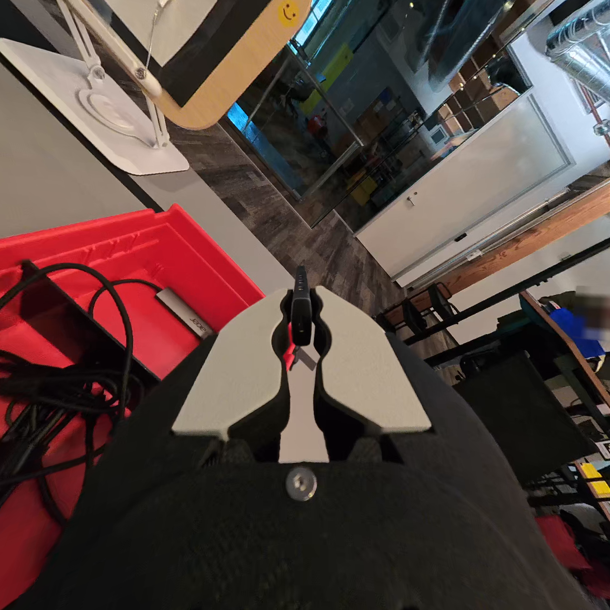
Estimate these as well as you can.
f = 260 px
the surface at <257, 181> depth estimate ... 2.49 meters
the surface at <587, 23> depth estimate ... 1.87 meters
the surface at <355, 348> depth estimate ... 0.09 meters
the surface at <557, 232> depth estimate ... 2.18 meters
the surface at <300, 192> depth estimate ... 3.16 meters
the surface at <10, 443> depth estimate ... 0.17 meters
